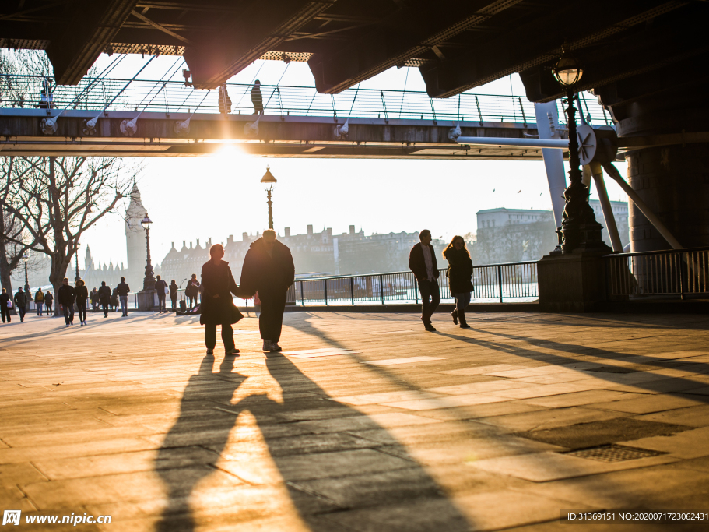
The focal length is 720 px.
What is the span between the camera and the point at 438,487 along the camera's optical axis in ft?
9.34

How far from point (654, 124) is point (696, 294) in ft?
30.6

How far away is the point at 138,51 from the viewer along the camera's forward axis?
12.0m

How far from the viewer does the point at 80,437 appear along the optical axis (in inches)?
162

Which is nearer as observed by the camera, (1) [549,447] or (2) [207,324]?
(1) [549,447]

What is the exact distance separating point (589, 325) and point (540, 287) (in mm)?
4319

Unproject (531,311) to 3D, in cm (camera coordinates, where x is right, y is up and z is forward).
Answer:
(410, -105, 1668)

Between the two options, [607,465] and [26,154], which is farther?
[26,154]

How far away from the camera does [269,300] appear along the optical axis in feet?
30.4

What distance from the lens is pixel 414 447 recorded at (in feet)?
11.6

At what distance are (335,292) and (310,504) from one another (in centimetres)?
2729

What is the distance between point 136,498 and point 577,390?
3.35 meters

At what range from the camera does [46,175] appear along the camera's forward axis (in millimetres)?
39010

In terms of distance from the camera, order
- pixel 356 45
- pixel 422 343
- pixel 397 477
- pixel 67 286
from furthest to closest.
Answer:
pixel 67 286, pixel 356 45, pixel 422 343, pixel 397 477

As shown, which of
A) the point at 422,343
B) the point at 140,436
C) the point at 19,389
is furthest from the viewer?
the point at 422,343

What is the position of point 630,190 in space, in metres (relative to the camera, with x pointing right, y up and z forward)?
(7.81, 2.14, 20.43)

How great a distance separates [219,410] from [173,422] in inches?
19.0

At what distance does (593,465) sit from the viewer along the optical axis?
3.11m

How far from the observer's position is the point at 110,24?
345 inches

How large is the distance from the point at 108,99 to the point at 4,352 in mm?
16630

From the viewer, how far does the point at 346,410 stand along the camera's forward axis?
15.5 feet

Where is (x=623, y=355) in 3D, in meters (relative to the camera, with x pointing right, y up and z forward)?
(2.65, -0.88, 7.08)

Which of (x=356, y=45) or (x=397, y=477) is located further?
(x=356, y=45)
